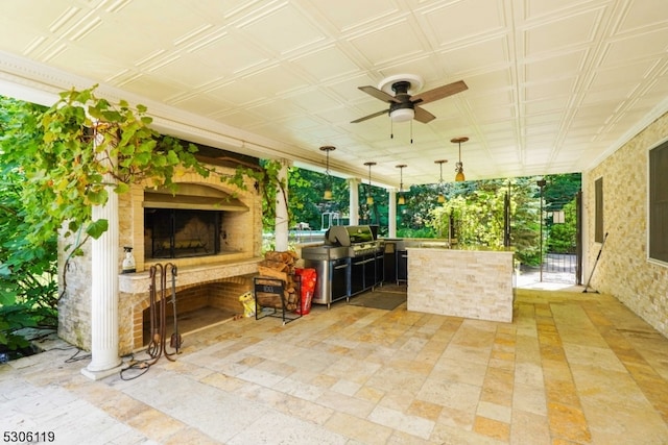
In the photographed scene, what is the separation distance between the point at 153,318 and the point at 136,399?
0.94 metres

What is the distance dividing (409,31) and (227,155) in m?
3.29

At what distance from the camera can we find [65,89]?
2.75 meters

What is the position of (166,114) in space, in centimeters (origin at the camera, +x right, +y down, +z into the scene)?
(-183, -119, 346)

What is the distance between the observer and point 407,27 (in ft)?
6.85

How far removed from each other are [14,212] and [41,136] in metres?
1.21

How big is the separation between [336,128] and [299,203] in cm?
180

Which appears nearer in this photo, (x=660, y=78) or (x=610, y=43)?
(x=610, y=43)

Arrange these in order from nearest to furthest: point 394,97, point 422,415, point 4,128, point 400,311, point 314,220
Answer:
1. point 422,415
2. point 394,97
3. point 4,128
4. point 400,311
5. point 314,220

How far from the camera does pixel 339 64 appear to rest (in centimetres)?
257

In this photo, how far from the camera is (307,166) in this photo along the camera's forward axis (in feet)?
19.4

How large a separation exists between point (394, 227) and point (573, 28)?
8.14 metres

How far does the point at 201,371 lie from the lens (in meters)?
2.94

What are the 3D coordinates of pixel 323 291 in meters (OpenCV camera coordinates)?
(-0.18, 1.11, 5.10)

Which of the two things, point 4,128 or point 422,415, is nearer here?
point 422,415

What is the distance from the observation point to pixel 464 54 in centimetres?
243

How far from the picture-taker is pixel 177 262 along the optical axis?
13.2ft

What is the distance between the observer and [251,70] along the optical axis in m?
2.67

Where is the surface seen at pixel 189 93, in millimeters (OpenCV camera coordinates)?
(-1425, -1276, 3123)

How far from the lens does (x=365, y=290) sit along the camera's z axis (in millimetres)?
6195

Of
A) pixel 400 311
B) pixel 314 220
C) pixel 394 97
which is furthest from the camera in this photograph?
pixel 314 220

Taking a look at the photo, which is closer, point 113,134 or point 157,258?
point 113,134

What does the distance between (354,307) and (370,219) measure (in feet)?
36.8
